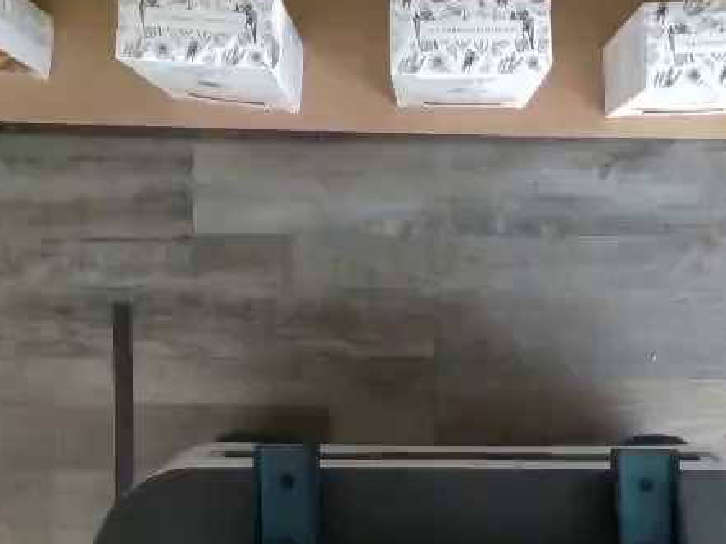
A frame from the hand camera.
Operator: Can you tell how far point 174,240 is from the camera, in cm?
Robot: 101.7 centimetres.
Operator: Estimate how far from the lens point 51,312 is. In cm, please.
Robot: 102.6 centimetres.
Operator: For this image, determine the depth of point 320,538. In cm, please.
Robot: 68.5 centimetres.
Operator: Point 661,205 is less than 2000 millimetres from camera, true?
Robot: Yes.
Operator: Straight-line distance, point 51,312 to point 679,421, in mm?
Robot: 647 millimetres.
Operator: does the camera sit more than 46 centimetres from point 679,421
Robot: Yes.
